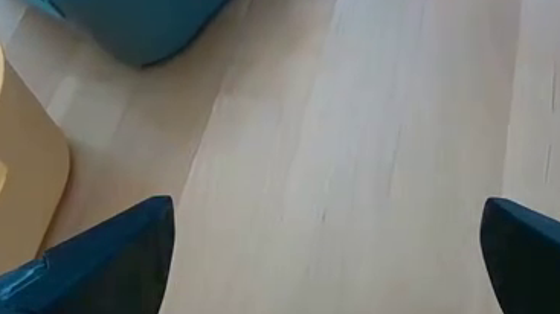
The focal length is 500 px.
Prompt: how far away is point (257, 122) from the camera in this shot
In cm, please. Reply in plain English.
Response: 24.6 centimeters, roughly.

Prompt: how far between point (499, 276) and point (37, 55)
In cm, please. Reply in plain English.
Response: Roughly 27.4 centimeters.

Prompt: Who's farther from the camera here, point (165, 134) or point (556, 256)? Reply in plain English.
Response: Point (165, 134) is deeper.

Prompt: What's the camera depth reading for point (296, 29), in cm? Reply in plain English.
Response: 26.4 centimeters.

